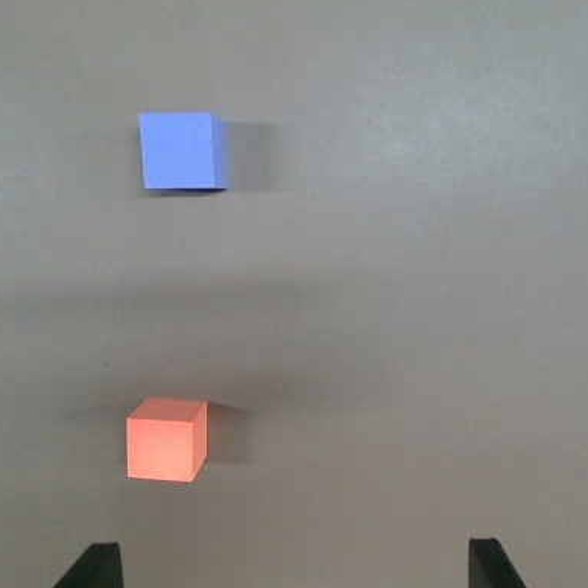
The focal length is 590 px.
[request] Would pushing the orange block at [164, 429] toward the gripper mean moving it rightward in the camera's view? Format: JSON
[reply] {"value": "yes"}
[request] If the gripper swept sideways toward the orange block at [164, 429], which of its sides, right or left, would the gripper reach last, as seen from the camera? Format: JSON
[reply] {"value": "left"}
